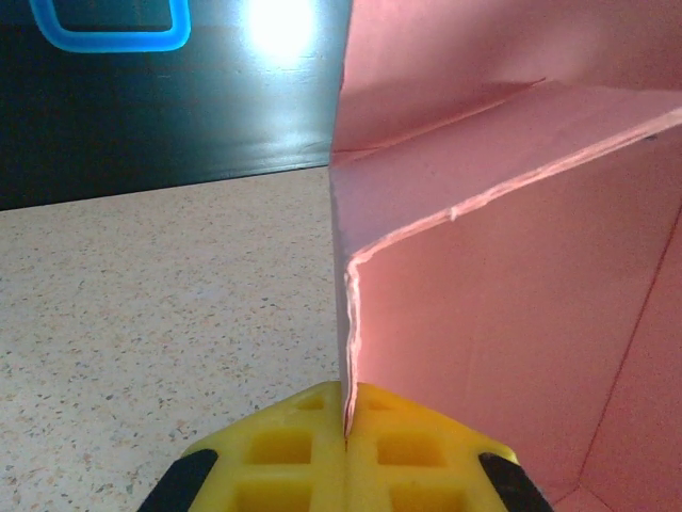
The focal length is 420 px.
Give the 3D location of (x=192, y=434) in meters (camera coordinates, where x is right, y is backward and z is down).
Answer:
(-0.070, -0.195, 0.085)

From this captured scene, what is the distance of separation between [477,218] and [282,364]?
166 mm

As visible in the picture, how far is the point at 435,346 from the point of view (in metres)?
0.115

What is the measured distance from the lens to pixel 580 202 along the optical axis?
0.106 m

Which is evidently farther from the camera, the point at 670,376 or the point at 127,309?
the point at 127,309

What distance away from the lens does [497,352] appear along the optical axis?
0.402ft

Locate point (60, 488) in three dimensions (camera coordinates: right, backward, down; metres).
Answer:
(-0.118, -0.172, 0.097)

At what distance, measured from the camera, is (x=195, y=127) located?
18.17 inches

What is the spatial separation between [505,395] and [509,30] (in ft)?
0.340

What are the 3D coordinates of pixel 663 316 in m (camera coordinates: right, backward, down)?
(0.094, -0.119, 0.018)

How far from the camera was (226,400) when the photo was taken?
213mm

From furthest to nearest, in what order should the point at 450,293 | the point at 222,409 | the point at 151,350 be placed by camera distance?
the point at 151,350, the point at 222,409, the point at 450,293

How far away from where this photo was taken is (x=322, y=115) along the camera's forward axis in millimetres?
519

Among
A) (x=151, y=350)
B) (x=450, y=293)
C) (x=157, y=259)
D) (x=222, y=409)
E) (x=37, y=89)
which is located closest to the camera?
(x=450, y=293)

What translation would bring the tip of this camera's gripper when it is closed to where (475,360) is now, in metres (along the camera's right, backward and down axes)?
(0.038, -0.029, -0.004)

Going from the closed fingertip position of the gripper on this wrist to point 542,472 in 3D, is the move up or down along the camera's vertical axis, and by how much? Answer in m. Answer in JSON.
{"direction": "down", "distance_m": 0.046}

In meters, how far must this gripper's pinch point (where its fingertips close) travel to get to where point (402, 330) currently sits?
0.026

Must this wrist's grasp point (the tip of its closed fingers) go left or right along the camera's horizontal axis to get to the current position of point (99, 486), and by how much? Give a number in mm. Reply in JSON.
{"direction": "left", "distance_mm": 103}

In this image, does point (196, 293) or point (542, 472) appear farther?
point (196, 293)

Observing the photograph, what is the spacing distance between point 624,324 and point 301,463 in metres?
0.109

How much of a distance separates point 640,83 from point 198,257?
1.020ft

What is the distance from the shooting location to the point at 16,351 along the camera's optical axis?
24.1 cm

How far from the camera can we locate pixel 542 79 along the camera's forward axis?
8.4 centimetres

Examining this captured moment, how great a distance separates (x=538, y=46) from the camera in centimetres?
8.0

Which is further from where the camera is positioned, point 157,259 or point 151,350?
point 157,259

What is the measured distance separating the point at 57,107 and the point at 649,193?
47.9 centimetres

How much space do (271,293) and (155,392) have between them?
102 millimetres
